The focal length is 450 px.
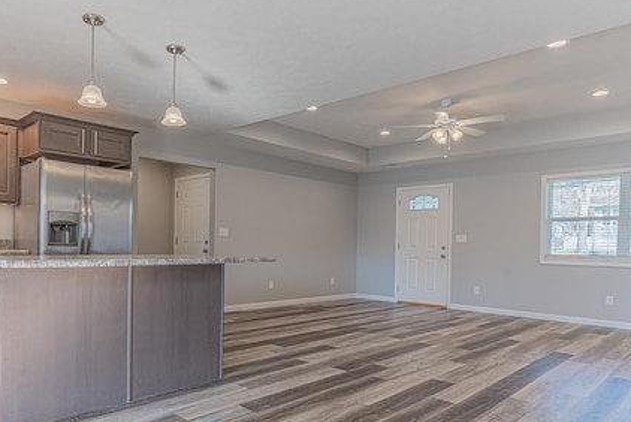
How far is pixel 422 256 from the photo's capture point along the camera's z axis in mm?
8204

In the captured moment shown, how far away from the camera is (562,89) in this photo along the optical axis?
207 inches

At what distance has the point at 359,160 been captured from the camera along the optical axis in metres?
8.08

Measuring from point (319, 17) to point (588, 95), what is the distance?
385 cm

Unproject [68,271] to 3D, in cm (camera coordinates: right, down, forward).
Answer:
(-145, 35, 244)

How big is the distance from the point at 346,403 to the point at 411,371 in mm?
1011

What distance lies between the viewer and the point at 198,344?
3.09m

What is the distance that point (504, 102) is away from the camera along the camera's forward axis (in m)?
5.72

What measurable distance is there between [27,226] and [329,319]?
12.8ft

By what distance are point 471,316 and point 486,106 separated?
3042 mm

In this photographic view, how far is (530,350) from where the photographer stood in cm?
474

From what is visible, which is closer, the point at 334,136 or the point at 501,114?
the point at 501,114

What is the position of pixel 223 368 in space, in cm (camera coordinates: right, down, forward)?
(-75, 127, 345)

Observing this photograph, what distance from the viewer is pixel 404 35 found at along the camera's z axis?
3.30 m

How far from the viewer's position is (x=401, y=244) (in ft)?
27.8

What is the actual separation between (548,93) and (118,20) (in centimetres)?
454

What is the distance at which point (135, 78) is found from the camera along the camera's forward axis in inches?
155

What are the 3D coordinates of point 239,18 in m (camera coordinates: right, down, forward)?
(-0.51, -1.24, 3.00)

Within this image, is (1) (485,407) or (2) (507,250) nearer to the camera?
(1) (485,407)

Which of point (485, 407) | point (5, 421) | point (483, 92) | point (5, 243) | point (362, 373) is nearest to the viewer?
point (5, 421)

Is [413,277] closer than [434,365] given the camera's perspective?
No

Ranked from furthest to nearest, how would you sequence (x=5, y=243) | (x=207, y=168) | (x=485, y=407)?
(x=207, y=168)
(x=5, y=243)
(x=485, y=407)

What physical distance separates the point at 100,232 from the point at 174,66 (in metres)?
1.87
